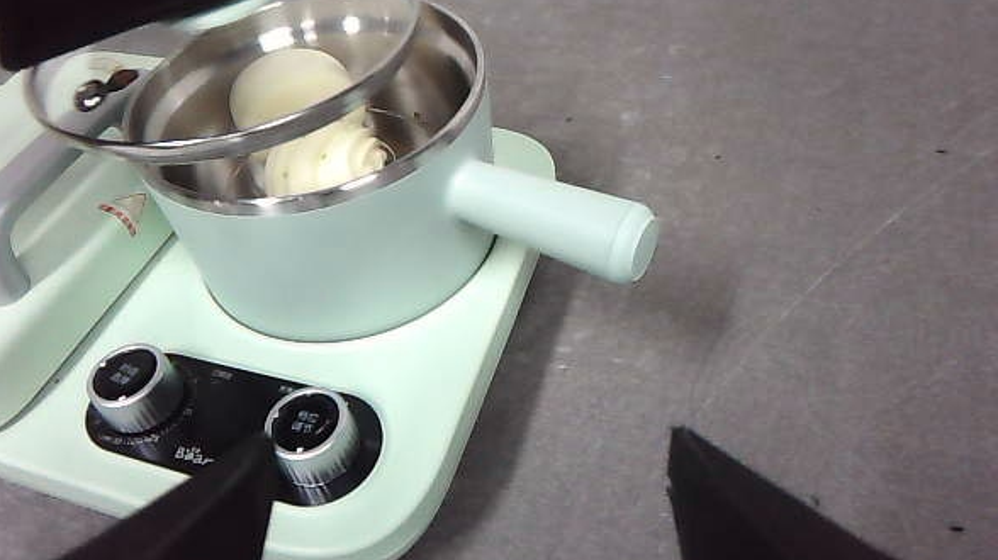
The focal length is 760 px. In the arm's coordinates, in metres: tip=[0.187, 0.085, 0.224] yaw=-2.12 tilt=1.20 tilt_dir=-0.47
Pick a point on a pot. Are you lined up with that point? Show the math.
Pot: at (345, 267)
Spot straight below the gripper: below the image
Offset right in the image ~ -0.070 m
Offset up in the image ~ 0.157 m
Image right, in the arm's axes = (cos(yaw), sin(yaw)) = (cos(-2.12), sin(-2.12)) = (-0.522, -0.853)
Image up, in the arm's axes = (-sin(yaw), cos(yaw)) = (0.853, -0.522)
Move = offset right * image right + offset up * image up = -0.070 * (-0.522, -0.853) + 0.157 * (0.853, -0.522) = (0.170, -0.022) m
Goal = tip + move = (0.187, 0.085) + (0.170, -0.022) = (0.357, 0.063) m
Length of the move = sqrt(0.170**2 + (-0.022)**2) = 0.171 m
Lined up (within 0.02 m)? 0.171 >= 0.02, so no
